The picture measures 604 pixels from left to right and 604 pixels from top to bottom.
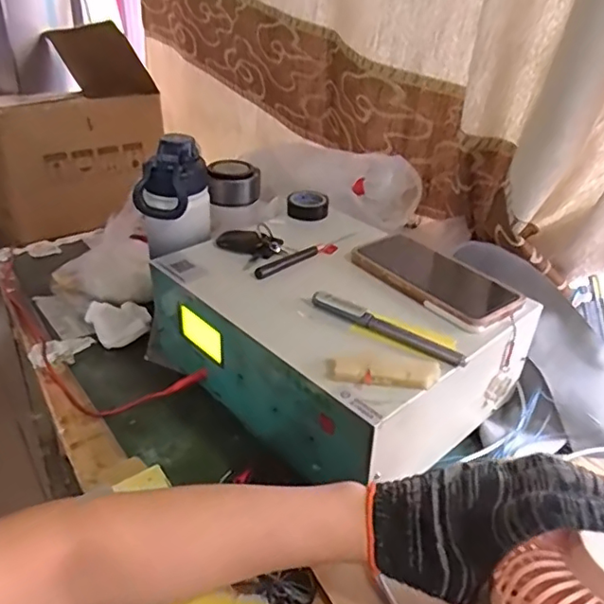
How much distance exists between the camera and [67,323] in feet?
2.377

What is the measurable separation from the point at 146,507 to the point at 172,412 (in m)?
0.242

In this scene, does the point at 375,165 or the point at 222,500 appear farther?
the point at 375,165

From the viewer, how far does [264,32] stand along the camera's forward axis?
1.234 m

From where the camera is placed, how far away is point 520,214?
2.178 ft

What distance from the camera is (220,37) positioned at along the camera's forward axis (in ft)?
4.586

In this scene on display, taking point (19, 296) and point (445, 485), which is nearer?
point (445, 485)

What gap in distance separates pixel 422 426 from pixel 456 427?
0.081m

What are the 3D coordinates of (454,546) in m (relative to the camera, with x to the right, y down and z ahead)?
(0.097, 0.155, 0.363)

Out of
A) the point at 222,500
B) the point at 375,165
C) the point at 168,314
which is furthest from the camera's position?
the point at 375,165

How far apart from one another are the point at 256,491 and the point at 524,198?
1.529ft

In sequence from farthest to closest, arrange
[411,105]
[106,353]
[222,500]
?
[411,105], [106,353], [222,500]

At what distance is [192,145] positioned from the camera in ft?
2.084

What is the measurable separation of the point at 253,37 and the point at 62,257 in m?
0.716

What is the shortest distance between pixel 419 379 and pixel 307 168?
419 millimetres

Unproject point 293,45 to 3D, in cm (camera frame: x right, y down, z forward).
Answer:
(-1.6, -52.2, 116.9)

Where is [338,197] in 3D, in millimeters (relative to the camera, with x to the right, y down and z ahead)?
(49, -141, 772)

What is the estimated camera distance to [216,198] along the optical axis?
68.2 centimetres

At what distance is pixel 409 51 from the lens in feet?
2.960

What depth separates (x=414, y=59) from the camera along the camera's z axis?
2.970 feet

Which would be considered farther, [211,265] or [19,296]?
[19,296]

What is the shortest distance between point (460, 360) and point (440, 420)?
0.073 metres

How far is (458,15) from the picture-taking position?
2.828 ft
